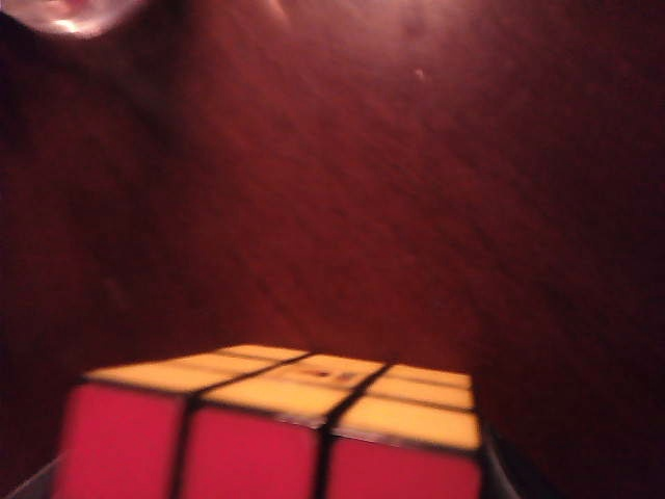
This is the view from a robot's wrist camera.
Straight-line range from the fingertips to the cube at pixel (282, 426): 0.04 meters.
